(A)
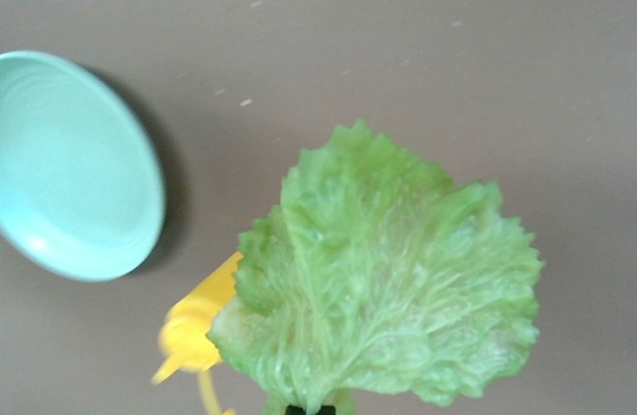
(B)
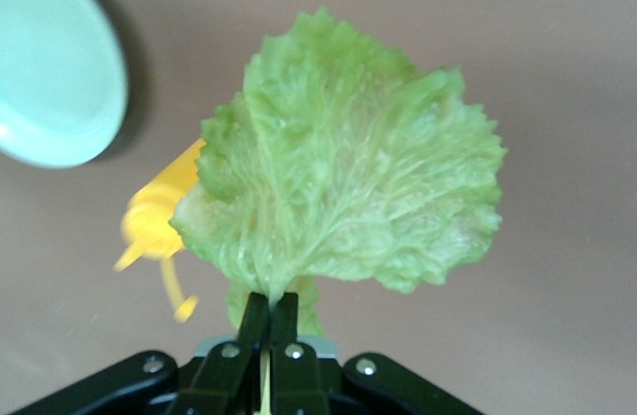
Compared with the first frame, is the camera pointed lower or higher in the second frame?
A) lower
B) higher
A

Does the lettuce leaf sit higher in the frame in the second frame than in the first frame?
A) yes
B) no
A

